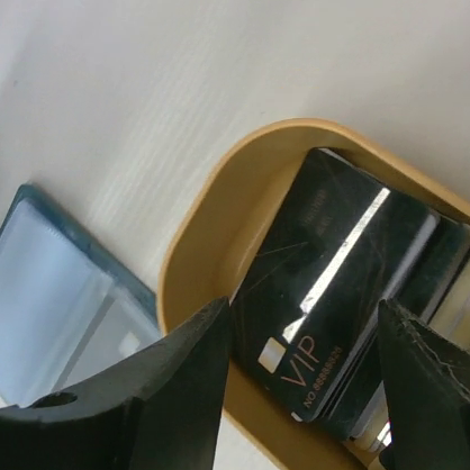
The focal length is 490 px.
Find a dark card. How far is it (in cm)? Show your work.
Pixel: (351, 228)
Edge pixels: (259, 379), (377, 182)
Span in pixels = √((377 - 259)² + (379 - 182)²) = 230 px
Actual span ≈ 8.3 cm
Distance = focal length · actual span / span in pixels = 490 · 8.3 / 230 = 17.7 cm
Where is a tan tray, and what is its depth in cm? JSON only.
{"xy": [222, 231], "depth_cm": 18.4}
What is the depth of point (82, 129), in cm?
24.9
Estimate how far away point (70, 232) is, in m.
0.242
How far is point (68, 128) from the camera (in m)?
0.253
